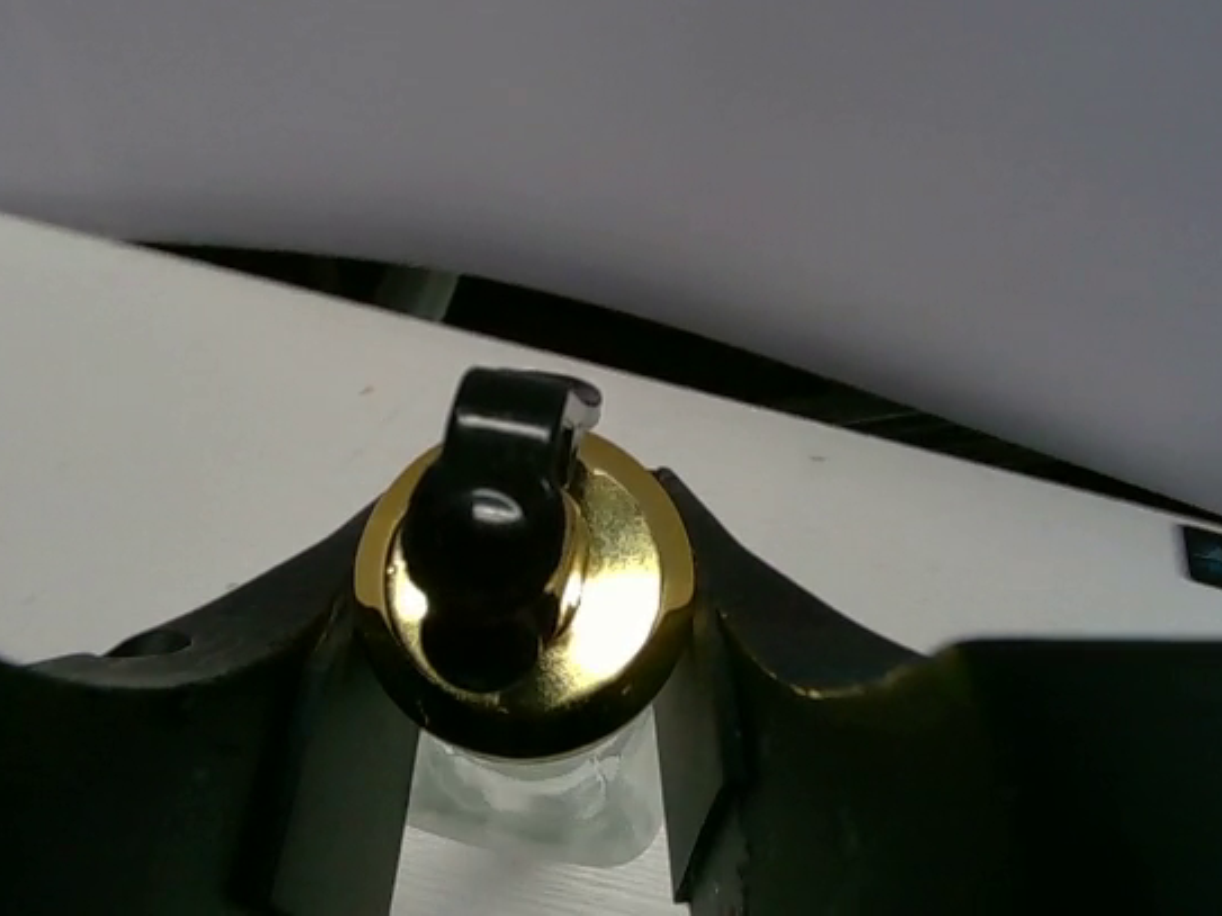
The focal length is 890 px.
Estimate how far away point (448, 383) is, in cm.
48.4
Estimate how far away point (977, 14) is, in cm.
31.8
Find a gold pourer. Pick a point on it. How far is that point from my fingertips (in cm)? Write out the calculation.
Where the fingertips would meet: pixel (543, 487), depth ≈ 14.9 cm
Gold pourer: pixel (523, 561), depth ≈ 8.4 cm
Ahead = object depth - fingertip depth = 8.4 - 14.9 = -6.5 cm
Right of the fingertips ≈ 0.1 cm
Down from the fingertips ≈ 0.0 cm
Straight-line distance = sqrt(ahead^2 + right^2 + down^2) = sqrt((-6.5)^2 + 0.1^2 + 0.0^2) = 6.5 cm
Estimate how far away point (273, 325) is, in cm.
49.0
